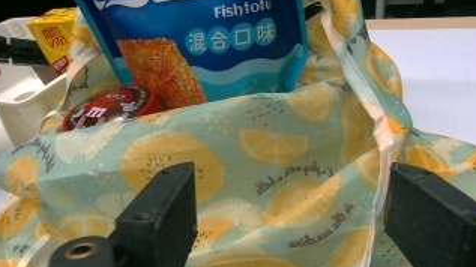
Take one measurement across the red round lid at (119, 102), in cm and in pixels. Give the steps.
True size ≈ 6.3 cm
Endpoints: (66, 114), (156, 95)
Apparent size = √((156 - 66)² + (114 - 95)²) = 92 px
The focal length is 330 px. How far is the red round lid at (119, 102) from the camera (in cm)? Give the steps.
Depth = focal length × true size / apparent size = 330 × 6.3 / 92 = 22.6 cm
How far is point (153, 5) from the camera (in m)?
0.20
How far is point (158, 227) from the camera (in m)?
0.07
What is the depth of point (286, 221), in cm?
14.9
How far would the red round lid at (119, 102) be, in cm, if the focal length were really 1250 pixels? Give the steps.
Depth = focal length × true size / apparent size = 1250 × 6.3 / 92 = 85.6 cm
